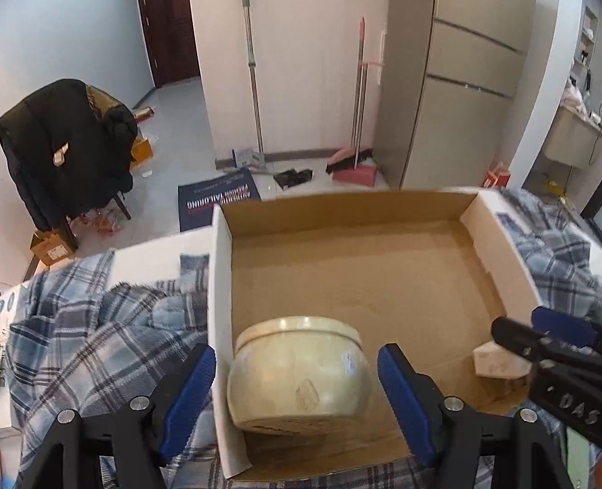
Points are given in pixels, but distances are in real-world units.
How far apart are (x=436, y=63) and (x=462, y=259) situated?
1.012 metres

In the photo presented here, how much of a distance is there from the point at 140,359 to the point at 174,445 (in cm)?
12.7

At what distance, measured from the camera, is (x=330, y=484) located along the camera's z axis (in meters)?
0.119

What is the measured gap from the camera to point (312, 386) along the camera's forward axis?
0.083 m

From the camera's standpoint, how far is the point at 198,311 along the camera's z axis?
19.5 centimetres

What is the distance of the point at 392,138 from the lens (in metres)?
1.320

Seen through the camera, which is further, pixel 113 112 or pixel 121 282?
pixel 113 112

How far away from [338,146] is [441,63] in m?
0.859

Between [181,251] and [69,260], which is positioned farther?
[69,260]

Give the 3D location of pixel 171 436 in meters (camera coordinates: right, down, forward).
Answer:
(-0.036, 0.052, 0.057)

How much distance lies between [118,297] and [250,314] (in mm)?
115

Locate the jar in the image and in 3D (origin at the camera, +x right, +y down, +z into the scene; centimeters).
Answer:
(300, 376), at (0.0, 4.3, 8.5)

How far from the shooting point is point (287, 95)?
1.323m

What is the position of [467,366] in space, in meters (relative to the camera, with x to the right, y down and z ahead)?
(0.126, 0.088, 0.167)

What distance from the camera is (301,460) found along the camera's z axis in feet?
0.427

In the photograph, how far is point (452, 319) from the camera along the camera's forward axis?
19.3 cm

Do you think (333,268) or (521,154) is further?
(521,154)

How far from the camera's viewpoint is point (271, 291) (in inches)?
8.14
